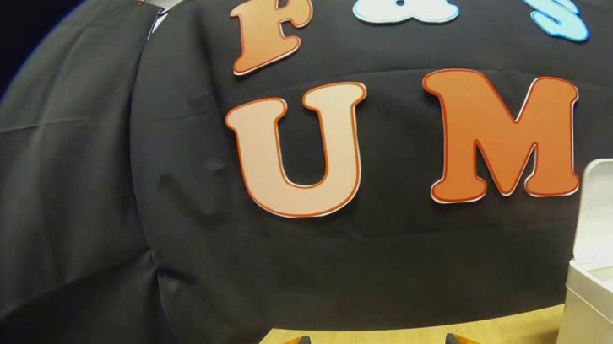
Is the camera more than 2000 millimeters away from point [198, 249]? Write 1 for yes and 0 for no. 0
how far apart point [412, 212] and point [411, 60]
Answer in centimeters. 37
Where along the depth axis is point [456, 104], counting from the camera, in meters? 0.46
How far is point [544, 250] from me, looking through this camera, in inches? 15
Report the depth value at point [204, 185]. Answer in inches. 28
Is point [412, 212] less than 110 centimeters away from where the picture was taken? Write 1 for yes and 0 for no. 1
